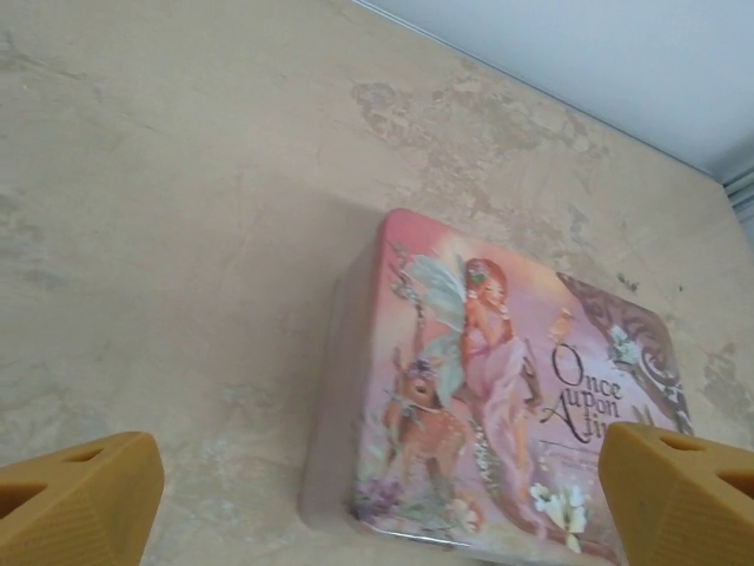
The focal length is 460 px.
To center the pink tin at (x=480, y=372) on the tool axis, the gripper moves 6 cm to the right and 9 cm down.
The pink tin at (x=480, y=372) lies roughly 17 cm from the fingertips.
